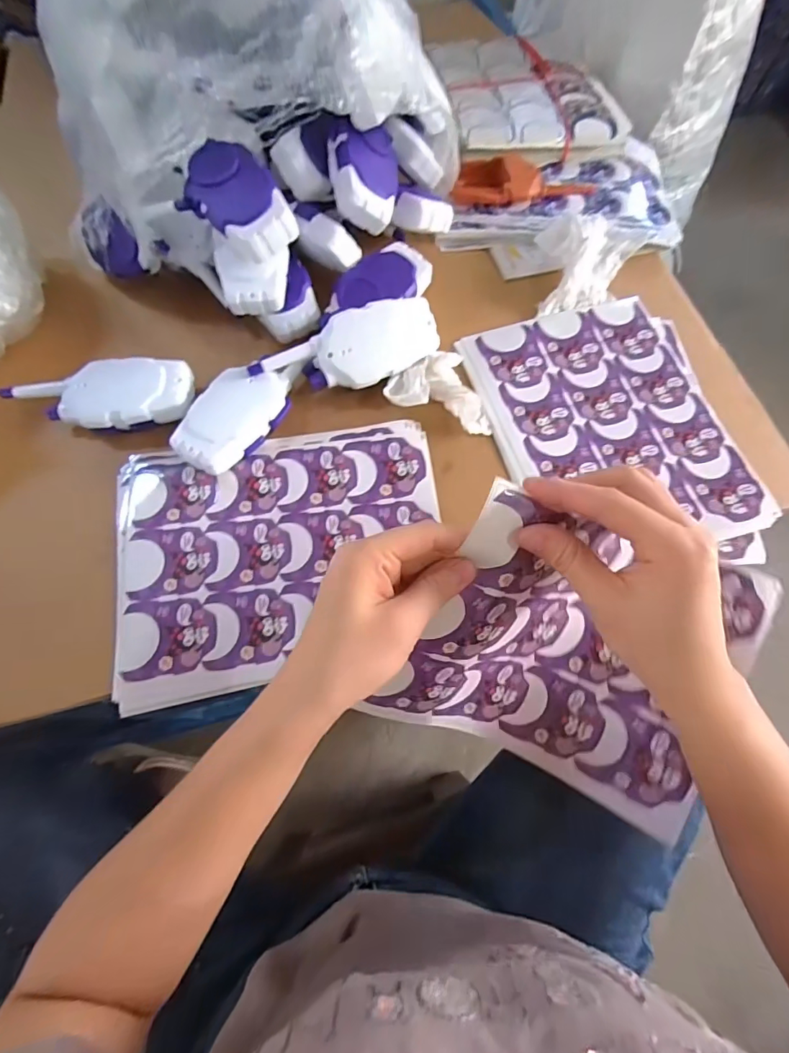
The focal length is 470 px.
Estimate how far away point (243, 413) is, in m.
0.396
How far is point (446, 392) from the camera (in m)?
0.412
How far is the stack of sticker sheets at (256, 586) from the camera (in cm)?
38.6
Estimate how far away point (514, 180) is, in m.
0.508
